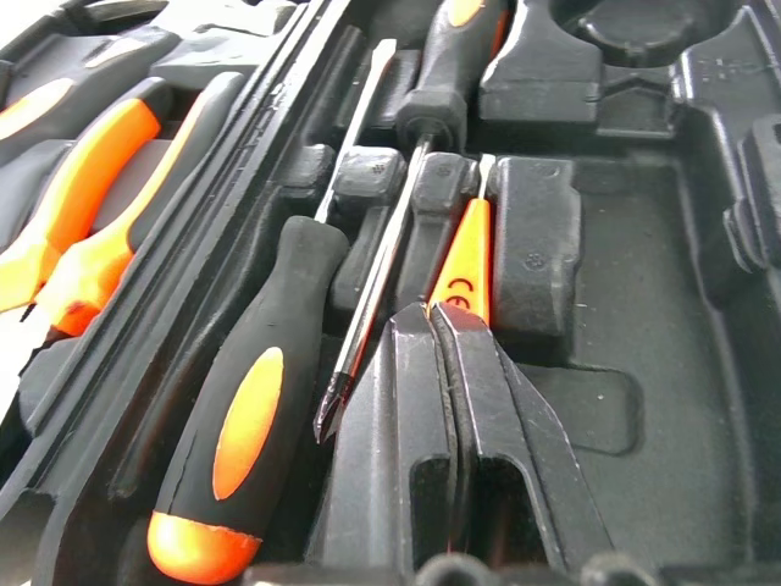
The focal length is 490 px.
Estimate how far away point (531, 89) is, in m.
0.14
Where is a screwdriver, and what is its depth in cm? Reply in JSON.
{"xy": [226, 475], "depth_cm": 9.3}
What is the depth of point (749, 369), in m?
0.10
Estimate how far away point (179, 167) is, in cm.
14.2
